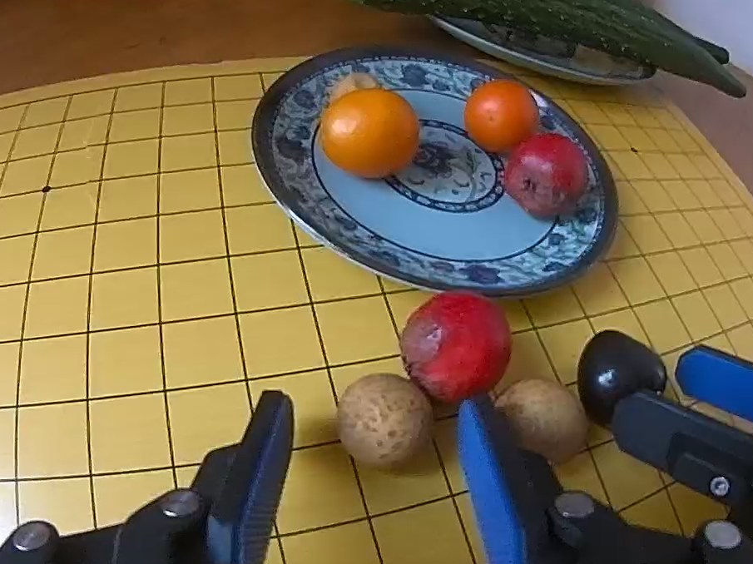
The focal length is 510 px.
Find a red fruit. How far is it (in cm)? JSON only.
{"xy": [457, 343], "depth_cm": 12.6}
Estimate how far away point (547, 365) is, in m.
0.159
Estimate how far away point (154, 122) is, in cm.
20.0
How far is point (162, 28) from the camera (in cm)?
26.1
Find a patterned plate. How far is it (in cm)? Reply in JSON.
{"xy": [442, 248], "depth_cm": 17.6}
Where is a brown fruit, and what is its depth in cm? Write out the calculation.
Position in the image: (383, 421)
Edges: (335, 421), (433, 421)
Span in pixels = 433 - 335 = 98 px
Real span ≈ 2.4 cm
Distance from the camera = focal length * real span / span in pixels = 510 * 2.4 / 98 = 12.5 cm
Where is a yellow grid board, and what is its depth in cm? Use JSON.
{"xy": [60, 248], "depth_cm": 15.5}
